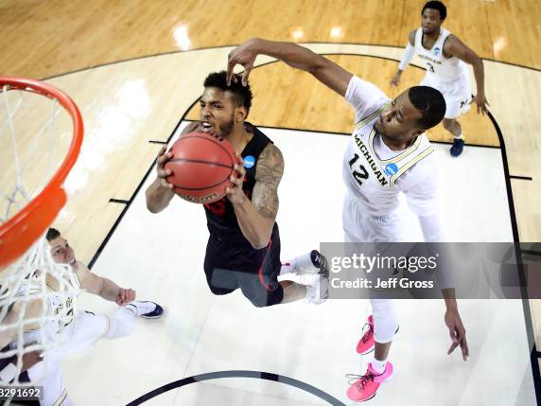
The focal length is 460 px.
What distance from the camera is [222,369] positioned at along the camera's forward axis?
2846 millimetres

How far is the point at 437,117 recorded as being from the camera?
213 cm

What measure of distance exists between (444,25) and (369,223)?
185 inches

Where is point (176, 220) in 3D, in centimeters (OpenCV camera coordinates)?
(-77, 15, 379)

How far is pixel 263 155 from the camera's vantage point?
231 cm

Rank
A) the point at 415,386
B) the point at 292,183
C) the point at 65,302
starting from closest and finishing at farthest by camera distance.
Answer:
the point at 65,302
the point at 415,386
the point at 292,183

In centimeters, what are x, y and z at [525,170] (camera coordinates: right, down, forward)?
(223, -28, 406)

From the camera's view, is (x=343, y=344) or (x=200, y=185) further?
(x=343, y=344)

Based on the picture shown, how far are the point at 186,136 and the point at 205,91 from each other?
0.31m

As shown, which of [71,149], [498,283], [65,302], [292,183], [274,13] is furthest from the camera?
[274,13]

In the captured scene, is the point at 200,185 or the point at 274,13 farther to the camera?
the point at 274,13

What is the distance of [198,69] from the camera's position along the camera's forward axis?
219 inches

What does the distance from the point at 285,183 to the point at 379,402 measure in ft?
6.47

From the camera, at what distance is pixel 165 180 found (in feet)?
6.60

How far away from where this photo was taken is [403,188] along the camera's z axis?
230cm

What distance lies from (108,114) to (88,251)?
1.94 meters

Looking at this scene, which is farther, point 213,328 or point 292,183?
point 292,183

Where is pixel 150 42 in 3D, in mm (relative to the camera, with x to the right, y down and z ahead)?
(-1620, -2177, 6252)

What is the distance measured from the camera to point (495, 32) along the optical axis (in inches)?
238

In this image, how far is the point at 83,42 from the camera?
6.30m

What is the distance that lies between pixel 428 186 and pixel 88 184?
10.2 ft

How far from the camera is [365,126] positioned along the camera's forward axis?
242 cm

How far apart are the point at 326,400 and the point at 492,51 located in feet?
15.8
